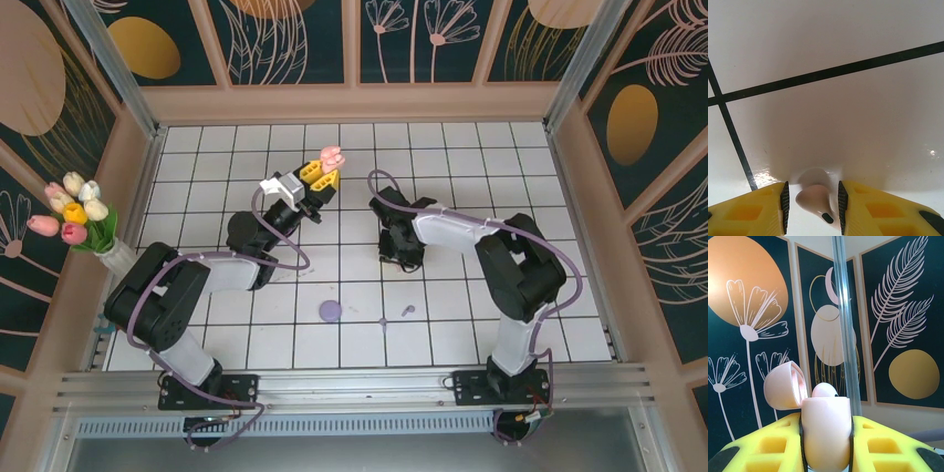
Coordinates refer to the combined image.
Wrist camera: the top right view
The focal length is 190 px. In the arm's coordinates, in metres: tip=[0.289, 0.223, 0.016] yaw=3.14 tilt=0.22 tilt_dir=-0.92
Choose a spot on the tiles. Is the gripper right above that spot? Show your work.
Tiles: pixel (848, 123)
Where the gripper would land: (813, 191)
Error right in the image ≈ 0.016 m
Error up in the image ≈ 0.033 m
Image right, in the arm's axes = (cos(yaw), sin(yaw)) = (cos(3.14), sin(3.14)) = (-1.000, 0.002)
Image up, in the arm's axes = (-sin(yaw), cos(yaw)) = (-0.002, -1.000)
Move = error right × image right + error up × image up = 0.016 × (-1.000, 0.002) + 0.033 × (-0.002, -1.000) = (-0.016, -0.033) m
Target = tip + move = (0.289, 0.223) + (-0.016, -0.033) = (0.273, 0.190) m
Distance to move = √((-0.016)² + (-0.033)²) = 0.037 m
Lined up (within 0.02 m)? 0.037 ≥ 0.02, so no
